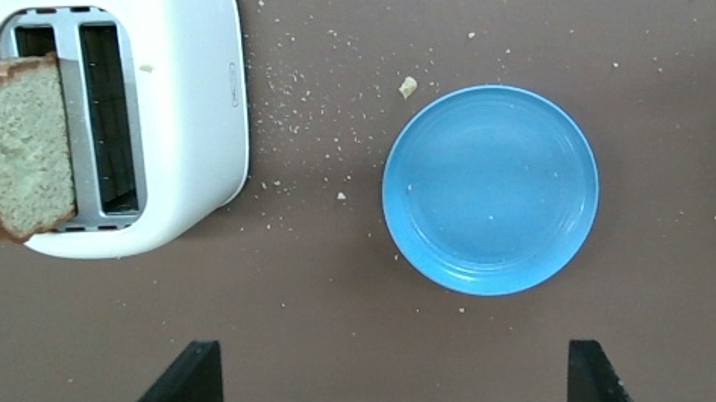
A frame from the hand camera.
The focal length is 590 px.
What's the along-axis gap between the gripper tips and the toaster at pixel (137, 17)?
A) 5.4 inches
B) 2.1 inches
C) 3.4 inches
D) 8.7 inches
D
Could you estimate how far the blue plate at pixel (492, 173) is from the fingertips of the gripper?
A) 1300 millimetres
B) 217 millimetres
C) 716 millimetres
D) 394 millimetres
D
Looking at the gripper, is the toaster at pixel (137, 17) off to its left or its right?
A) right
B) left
B
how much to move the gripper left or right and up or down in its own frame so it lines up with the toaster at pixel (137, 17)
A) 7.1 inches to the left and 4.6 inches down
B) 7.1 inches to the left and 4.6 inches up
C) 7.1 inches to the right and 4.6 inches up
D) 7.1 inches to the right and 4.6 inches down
B
